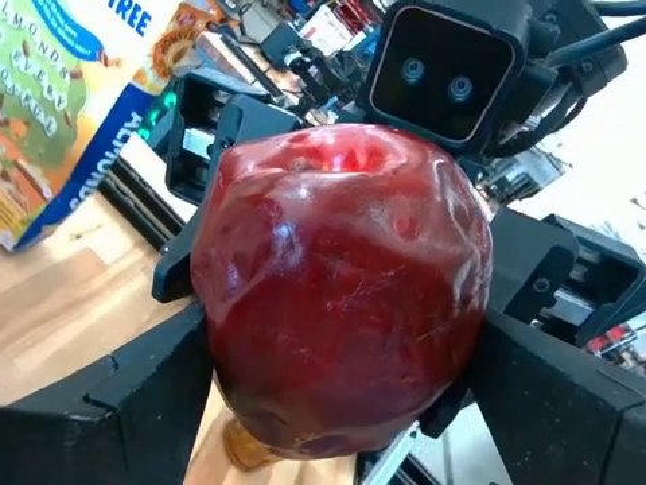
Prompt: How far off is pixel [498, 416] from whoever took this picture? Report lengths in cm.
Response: ~9.0 centimeters

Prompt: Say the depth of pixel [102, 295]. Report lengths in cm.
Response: ~48.2 centimeters

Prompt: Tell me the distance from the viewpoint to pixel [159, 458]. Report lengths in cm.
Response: ~7.3 centimeters

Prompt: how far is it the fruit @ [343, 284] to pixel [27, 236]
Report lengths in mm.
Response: ~455 millimeters

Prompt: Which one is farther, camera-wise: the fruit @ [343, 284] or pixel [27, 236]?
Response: Pixel [27, 236]

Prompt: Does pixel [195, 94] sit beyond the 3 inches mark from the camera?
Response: Yes

